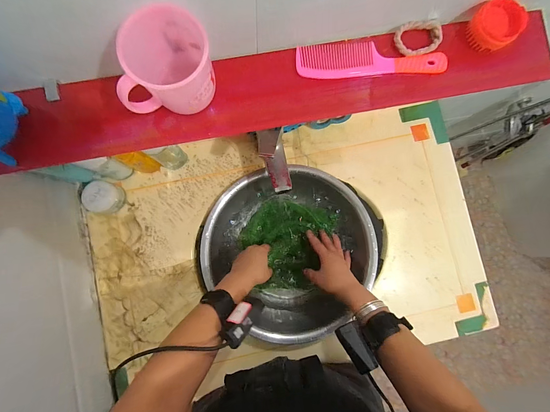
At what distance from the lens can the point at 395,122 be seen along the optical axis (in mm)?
603

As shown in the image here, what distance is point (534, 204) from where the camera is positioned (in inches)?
48.39

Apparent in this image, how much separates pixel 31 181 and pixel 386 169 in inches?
26.38

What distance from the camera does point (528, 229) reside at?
4.285 feet

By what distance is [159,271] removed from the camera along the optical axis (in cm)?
54.3

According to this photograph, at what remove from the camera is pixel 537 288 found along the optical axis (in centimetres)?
139.7

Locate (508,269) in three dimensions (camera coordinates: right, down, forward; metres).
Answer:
(1.270, 0.345, 1.454)

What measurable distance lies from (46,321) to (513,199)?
176.9 centimetres

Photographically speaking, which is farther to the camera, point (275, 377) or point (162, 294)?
point (162, 294)

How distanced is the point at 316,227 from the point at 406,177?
22.5cm

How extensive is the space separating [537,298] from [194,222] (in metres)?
1.825

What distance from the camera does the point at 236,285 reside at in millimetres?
444

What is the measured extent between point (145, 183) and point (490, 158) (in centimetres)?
153.5

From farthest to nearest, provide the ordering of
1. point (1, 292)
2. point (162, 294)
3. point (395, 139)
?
point (395, 139) > point (162, 294) > point (1, 292)

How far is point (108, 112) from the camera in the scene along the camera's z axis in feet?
1.116

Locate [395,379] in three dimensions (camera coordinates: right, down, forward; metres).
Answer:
(0.171, 0.246, 0.380)

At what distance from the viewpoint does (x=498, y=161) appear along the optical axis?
128.5 cm

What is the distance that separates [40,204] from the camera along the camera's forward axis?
1.493 ft

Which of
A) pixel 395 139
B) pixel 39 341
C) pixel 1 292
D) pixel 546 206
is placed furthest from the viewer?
pixel 546 206

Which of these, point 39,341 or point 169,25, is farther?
point 39,341

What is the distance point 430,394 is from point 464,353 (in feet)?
4.285

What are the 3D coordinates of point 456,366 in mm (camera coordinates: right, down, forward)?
(881, 780, 1298)
